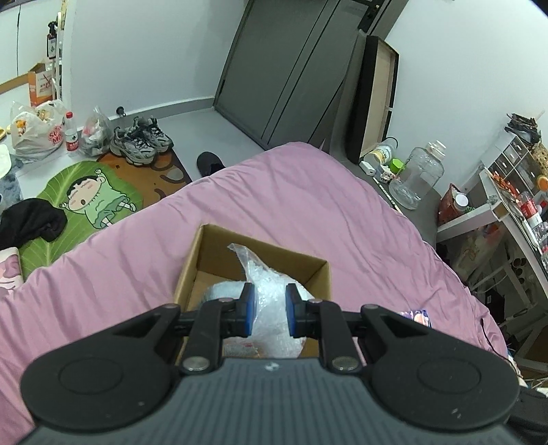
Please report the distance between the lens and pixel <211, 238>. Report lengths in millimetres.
Pixel <211, 238> sits about 283 millimetres away.

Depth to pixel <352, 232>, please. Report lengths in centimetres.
I'd estimate 48.7 centimetres.

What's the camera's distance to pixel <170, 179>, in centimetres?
The depth is 103.3 centimetres.

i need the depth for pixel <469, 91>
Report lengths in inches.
The camera is 25.6 inches from pixel <469, 91>.

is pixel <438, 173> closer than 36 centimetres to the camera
No

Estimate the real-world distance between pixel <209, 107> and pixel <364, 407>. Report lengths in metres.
Estimated: 1.745 metres.

